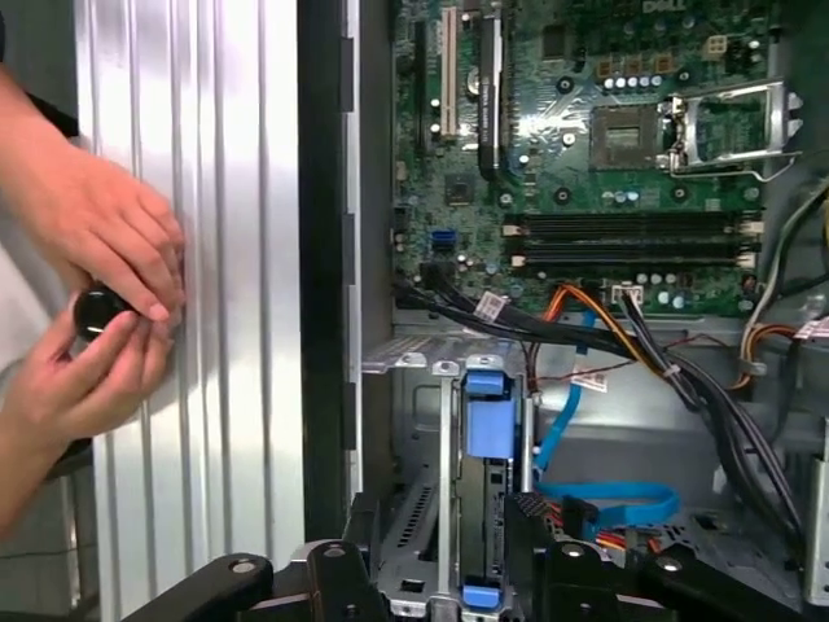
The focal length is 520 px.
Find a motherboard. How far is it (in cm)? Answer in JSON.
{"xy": [545, 175], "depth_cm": 35.5}
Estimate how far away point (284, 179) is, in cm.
41.4
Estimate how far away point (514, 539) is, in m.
0.136
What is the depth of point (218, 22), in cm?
41.6
